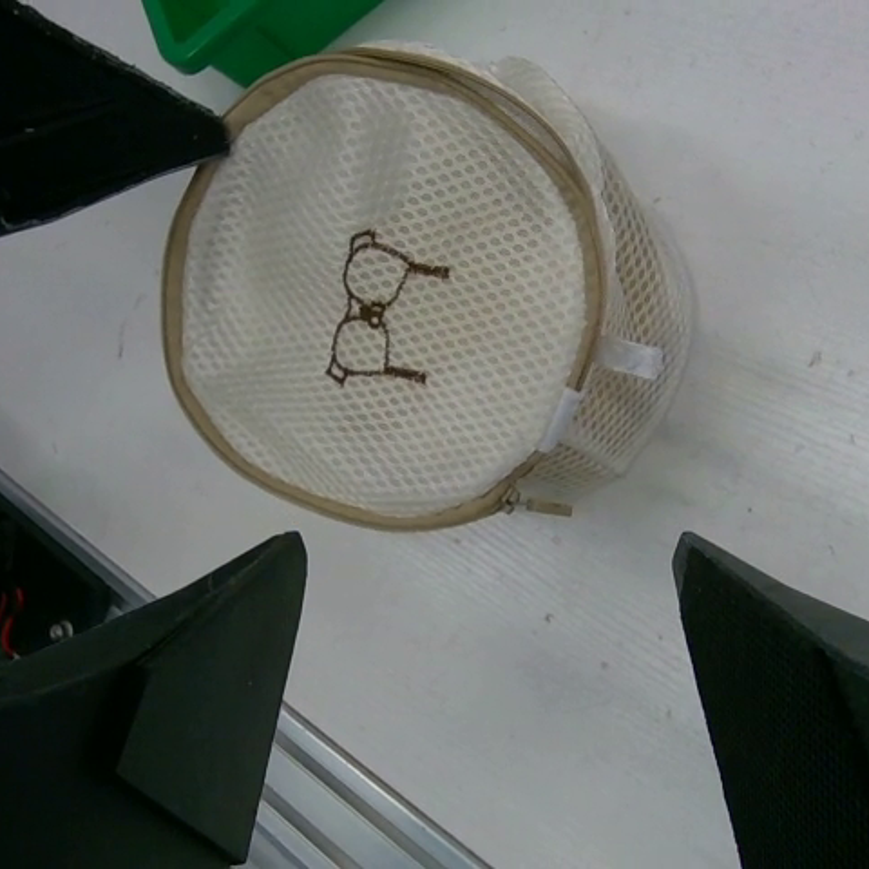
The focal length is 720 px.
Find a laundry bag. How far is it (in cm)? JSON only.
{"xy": [426, 299], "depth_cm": 25.0}
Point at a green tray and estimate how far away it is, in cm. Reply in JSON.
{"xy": [241, 37], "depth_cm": 36.8}
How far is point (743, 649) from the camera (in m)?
0.111
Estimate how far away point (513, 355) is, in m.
0.243
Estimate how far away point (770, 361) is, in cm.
30.0
